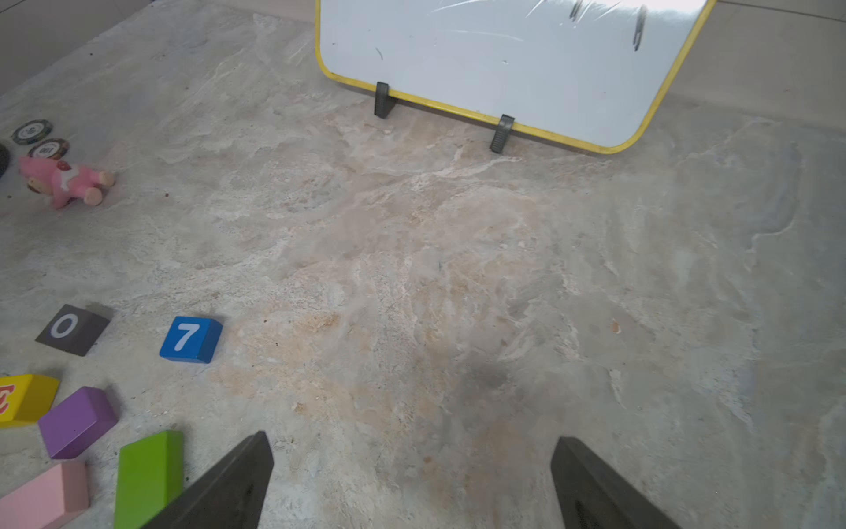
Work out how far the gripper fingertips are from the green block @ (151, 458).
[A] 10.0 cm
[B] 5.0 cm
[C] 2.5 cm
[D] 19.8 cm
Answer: [D] 19.8 cm
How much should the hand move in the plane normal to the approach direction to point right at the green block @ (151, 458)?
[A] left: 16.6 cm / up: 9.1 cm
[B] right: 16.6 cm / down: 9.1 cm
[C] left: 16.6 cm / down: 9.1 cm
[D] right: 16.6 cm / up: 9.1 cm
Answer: [C] left: 16.6 cm / down: 9.1 cm
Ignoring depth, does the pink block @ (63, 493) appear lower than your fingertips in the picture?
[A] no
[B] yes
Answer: [B] yes
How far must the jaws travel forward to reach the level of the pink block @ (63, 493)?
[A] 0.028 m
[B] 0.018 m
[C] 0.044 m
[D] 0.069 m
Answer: [C] 0.044 m
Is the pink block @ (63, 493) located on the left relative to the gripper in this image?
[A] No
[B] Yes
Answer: [B] Yes
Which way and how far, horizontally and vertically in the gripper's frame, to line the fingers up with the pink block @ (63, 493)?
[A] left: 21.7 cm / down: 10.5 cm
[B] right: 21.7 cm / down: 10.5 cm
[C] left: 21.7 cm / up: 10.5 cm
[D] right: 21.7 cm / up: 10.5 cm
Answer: [A] left: 21.7 cm / down: 10.5 cm
